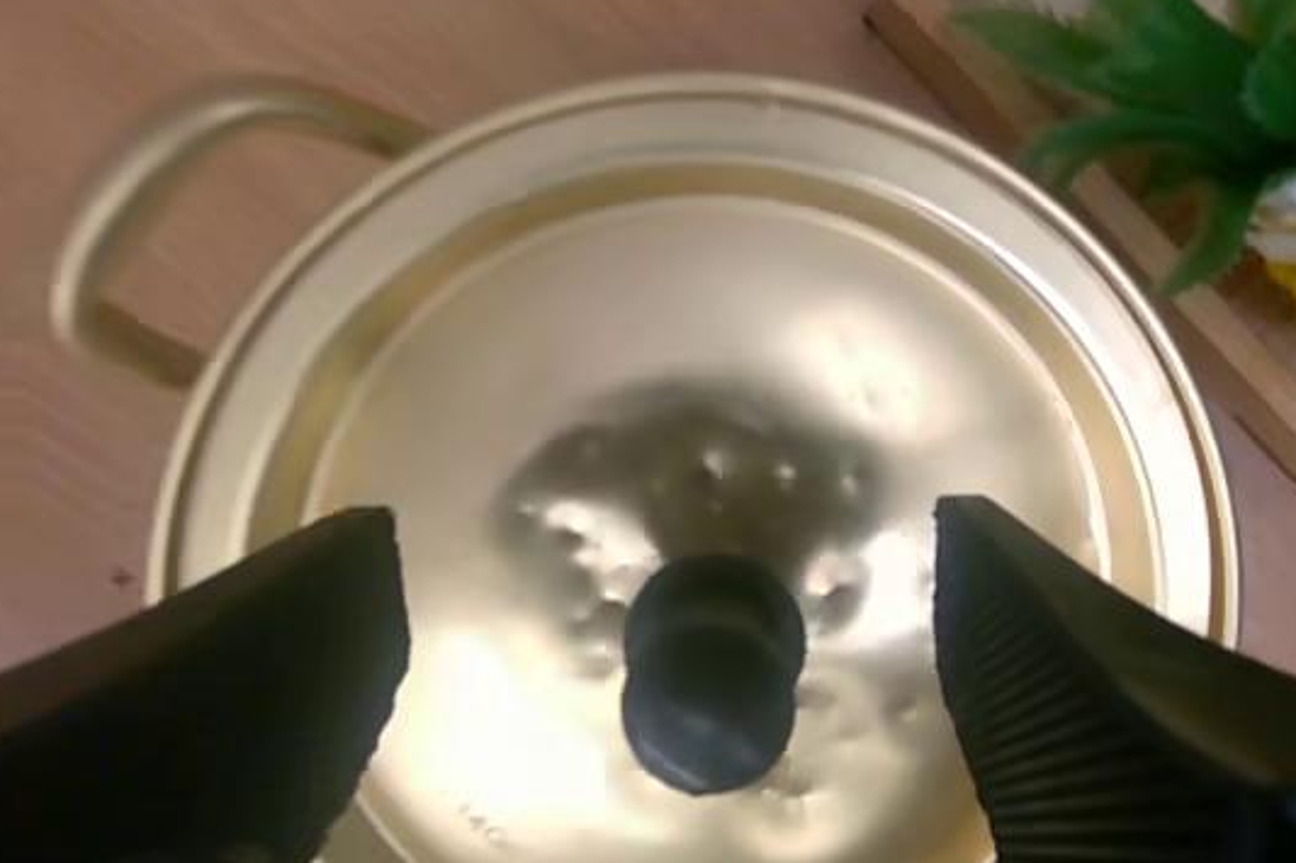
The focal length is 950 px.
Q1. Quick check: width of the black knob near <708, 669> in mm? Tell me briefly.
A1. About 23 millimeters across.

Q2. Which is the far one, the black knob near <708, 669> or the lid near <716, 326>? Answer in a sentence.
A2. It would be the lid.

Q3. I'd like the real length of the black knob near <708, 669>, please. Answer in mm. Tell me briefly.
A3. 33 millimeters end to end.

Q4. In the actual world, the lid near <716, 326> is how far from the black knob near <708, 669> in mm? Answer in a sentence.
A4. They're about 51 millimeters apart.

